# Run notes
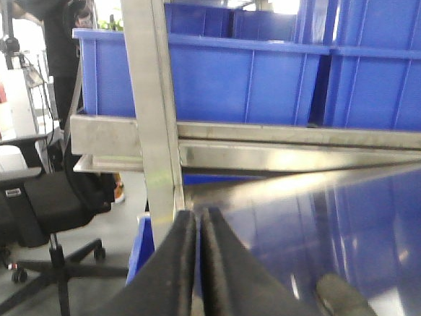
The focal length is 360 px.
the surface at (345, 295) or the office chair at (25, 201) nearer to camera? The surface at (345, 295)
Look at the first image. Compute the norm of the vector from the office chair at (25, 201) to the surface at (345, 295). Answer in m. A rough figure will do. ~1.04 m
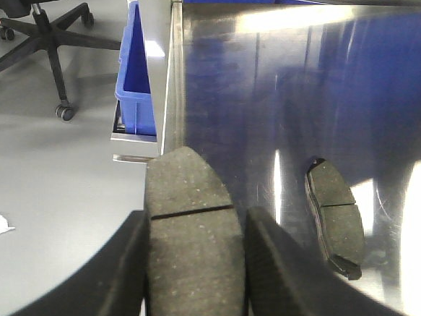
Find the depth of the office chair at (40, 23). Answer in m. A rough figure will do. ~1.37 m
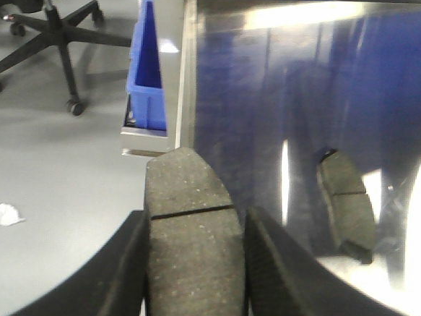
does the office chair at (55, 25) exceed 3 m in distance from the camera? No
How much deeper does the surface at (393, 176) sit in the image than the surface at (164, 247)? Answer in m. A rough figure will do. ~0.26 m
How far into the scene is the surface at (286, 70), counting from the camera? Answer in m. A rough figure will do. ~0.45 m
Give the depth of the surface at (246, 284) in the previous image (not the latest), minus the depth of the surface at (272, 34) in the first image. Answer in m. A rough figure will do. -0.89 m
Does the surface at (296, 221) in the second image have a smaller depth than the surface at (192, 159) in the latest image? No
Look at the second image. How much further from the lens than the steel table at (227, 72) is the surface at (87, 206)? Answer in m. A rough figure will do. ~0.75 m
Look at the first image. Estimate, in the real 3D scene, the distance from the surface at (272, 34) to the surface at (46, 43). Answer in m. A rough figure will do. ~1.54 m
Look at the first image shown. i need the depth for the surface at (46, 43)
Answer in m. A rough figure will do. ~2.01 m
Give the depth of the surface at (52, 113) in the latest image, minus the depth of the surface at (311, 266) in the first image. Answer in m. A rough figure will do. 1.00 m
